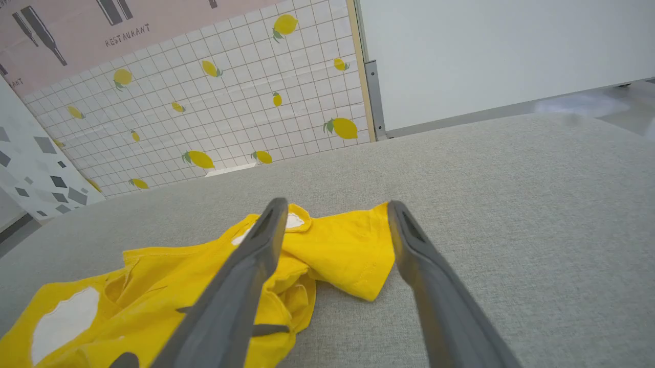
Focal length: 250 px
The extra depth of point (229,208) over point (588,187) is 110 millimetres.
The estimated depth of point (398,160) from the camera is 335 millimetres.
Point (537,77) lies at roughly 925 millimetres from the camera.
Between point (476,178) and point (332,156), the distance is 204 millimetres.
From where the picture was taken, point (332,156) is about 400 millimetres away.
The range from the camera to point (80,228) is 414 millimetres.
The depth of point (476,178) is 265 millimetres.
